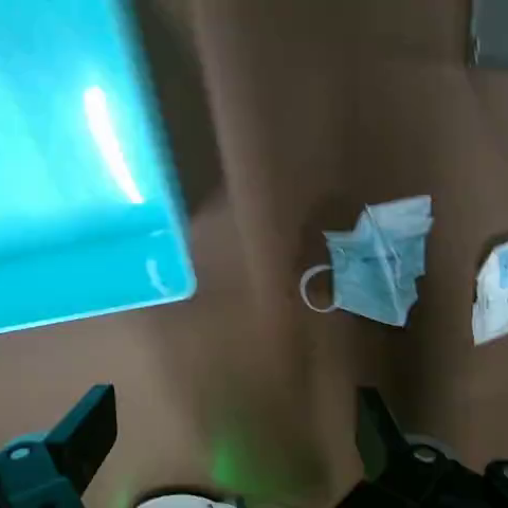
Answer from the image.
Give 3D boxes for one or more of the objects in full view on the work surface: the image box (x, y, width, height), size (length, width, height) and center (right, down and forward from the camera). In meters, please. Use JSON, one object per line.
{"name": "white blue plastic package", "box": [300, 196, 133, 130], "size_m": [0.133, 0.108, 0.058], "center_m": [0.114, 0.017, 0.393]}

